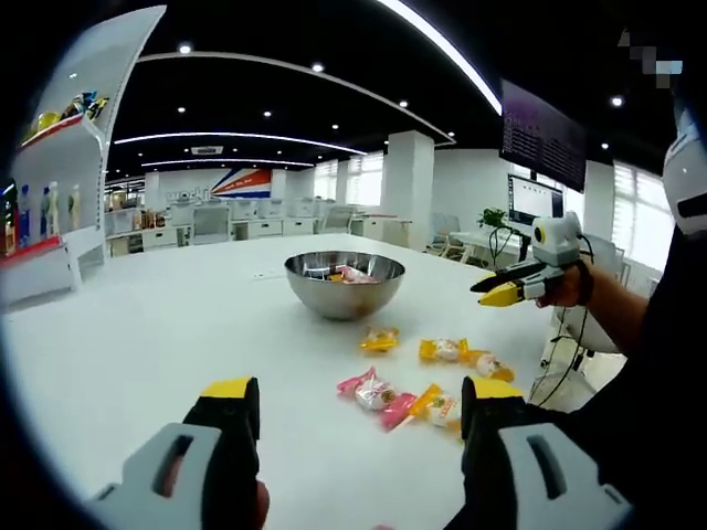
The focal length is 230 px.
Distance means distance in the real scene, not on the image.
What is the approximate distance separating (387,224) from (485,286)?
11.443 feet

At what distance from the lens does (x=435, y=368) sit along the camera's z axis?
0.884 feet

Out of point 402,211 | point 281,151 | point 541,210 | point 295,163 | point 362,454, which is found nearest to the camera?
point 362,454

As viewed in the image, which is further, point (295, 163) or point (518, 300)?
point (295, 163)

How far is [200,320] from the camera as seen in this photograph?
318 mm

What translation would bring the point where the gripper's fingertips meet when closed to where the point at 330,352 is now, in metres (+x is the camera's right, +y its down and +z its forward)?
(-0.037, 0.060, 0.169)

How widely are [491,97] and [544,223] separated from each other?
9.881ft

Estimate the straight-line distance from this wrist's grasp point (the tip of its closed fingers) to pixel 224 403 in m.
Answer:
0.07

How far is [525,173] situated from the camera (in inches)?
139.33

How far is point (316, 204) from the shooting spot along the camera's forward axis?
2758 millimetres

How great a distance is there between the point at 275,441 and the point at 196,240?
234.8 centimetres

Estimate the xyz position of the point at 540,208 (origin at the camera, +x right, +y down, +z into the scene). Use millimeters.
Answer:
(815, -276, 798)

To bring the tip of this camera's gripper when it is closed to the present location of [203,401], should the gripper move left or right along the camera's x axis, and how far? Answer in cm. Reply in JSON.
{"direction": "left", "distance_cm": 6.2}

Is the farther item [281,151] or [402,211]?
[281,151]

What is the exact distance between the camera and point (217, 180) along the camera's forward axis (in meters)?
6.28

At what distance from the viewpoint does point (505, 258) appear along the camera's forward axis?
3.20 meters

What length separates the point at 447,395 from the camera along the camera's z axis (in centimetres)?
19.6

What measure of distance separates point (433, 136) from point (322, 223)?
3359 millimetres

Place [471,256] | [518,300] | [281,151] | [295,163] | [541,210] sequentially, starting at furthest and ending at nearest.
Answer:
[295,163] → [281,151] → [471,256] → [541,210] → [518,300]

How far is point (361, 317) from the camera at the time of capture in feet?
1.18

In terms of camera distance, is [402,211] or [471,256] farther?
[402,211]

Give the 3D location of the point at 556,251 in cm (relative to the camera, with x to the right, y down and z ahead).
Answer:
(27.3, -2.5, 24.0)

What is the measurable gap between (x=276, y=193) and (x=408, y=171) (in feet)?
13.16

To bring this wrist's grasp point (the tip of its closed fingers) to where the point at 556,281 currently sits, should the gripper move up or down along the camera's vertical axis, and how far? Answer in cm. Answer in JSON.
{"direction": "up", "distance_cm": 3.4}

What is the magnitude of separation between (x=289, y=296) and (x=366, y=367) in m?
0.25

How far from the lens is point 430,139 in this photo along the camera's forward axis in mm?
4181

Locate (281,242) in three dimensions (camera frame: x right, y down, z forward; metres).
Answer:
(-0.372, -0.124, 1.041)
